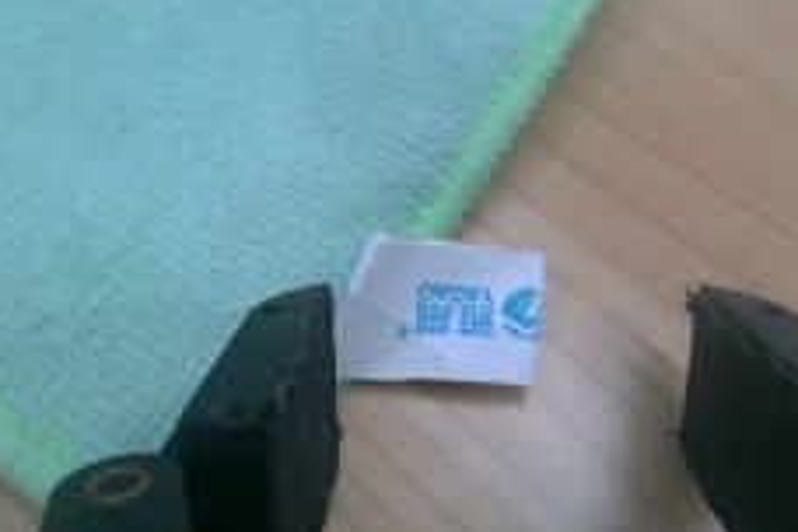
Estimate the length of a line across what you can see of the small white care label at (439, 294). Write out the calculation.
Physical size ≈ 2.0 cm
Endpoints: (437, 378), (441, 241)
Size in pixels = √((441 − 437)² + (378 − 241)²) = 137 px
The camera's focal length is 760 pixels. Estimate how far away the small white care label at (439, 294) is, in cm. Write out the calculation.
Depth = focal length × physical size ÷ size in pixels = 760 × 2.0 ÷ 137 = 11.1 cm
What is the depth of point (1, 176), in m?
0.109
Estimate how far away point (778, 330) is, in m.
0.080
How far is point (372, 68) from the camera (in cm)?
13.3
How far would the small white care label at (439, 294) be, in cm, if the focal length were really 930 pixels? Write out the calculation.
Depth = focal length × physical size ÷ size in pixels = 930 × 2.0 ÷ 137 = 13.6 cm
